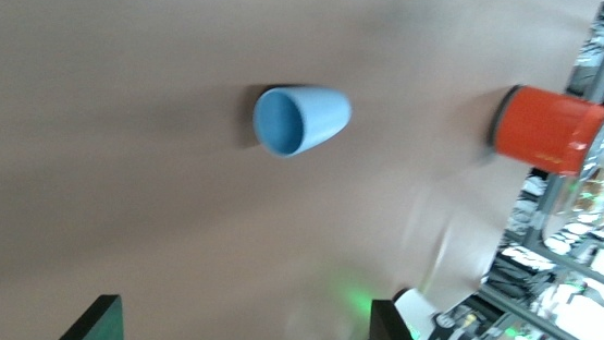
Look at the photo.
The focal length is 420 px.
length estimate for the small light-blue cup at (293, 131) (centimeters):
12
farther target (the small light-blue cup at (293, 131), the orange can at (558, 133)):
orange can
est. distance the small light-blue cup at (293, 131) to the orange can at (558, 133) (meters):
0.72
